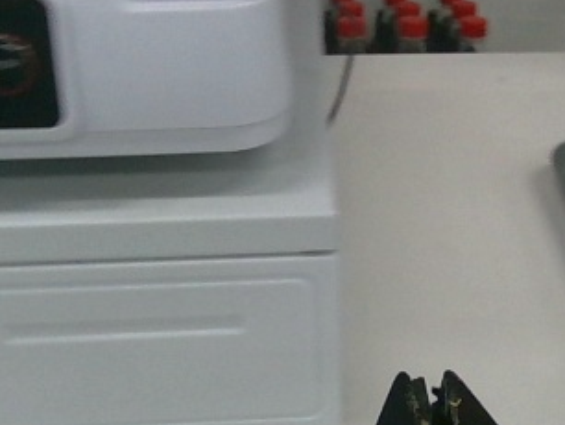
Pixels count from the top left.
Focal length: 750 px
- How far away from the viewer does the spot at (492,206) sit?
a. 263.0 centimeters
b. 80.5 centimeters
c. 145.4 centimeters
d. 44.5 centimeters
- d.
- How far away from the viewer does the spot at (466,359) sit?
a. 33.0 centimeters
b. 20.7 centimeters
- a.
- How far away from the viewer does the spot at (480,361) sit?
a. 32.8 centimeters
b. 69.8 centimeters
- a.
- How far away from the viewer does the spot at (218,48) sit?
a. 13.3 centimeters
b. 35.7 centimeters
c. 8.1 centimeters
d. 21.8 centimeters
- d.
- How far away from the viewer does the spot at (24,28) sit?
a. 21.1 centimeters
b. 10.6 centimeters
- a.
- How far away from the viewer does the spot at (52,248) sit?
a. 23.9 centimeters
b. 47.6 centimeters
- a.
